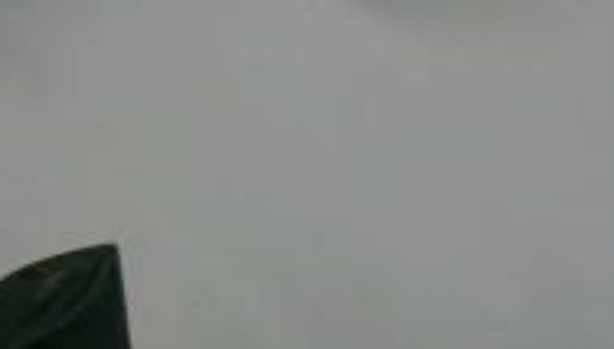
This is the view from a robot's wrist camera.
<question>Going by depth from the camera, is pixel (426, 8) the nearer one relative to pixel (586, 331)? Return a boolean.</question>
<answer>false</answer>
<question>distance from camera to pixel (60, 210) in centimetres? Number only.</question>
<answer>24.3</answer>
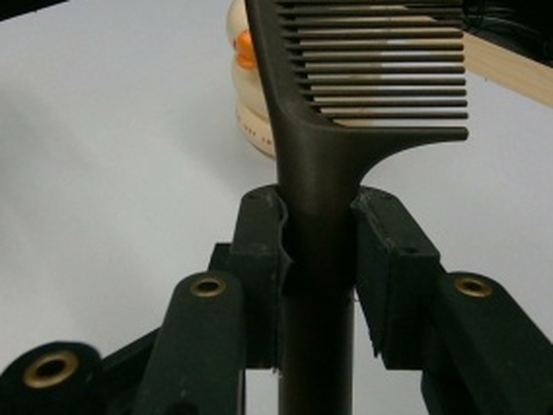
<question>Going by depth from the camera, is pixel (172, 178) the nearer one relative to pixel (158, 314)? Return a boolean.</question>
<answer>false</answer>
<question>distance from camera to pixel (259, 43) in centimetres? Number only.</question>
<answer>9.7</answer>
